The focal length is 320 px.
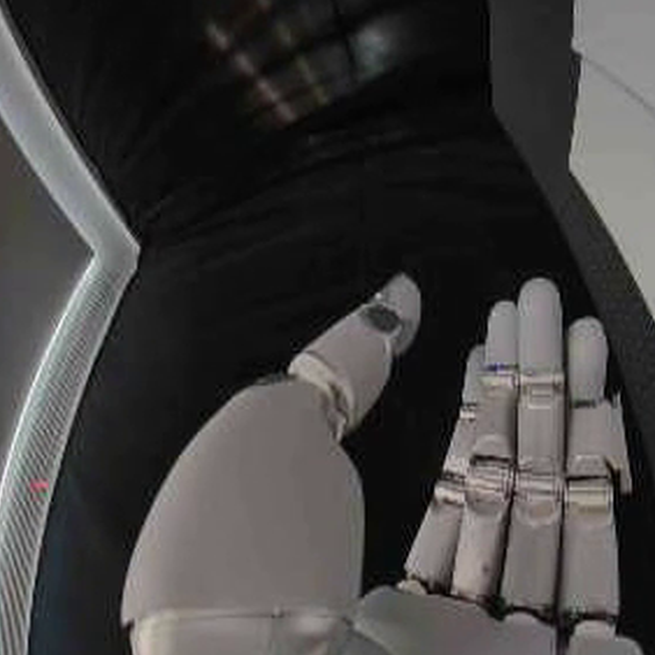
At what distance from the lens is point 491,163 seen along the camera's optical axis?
89.4 centimetres

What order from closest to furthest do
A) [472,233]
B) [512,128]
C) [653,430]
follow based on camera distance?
1. [653,430]
2. [512,128]
3. [472,233]

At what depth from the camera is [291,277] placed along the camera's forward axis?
959 mm

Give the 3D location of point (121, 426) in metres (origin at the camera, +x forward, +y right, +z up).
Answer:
(1.017, -0.753, -0.243)

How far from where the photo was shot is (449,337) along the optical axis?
64.4 cm

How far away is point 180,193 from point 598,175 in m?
1.56

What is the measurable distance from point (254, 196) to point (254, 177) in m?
0.08

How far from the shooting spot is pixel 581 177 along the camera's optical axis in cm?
25.3

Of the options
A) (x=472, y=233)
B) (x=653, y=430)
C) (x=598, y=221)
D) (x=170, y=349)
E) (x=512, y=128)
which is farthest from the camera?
(x=170, y=349)

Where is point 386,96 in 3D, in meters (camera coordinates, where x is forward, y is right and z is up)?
(1.118, 0.193, 0.716)

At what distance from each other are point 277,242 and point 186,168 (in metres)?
0.64

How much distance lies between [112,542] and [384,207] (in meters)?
1.18

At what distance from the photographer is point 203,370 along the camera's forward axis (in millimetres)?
936

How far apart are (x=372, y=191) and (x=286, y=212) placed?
31.6cm

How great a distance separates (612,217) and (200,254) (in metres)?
1.32

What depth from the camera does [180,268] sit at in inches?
51.63

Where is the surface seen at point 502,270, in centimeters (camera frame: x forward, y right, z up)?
(68.4, 40.9, 12.4)

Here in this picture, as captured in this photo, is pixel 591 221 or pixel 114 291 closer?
pixel 591 221

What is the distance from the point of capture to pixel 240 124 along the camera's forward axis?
1223 mm

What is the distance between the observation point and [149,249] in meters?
1.58

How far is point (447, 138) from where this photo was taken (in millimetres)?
1030

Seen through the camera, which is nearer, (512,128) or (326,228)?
(512,128)

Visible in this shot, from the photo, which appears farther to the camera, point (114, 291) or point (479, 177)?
point (114, 291)
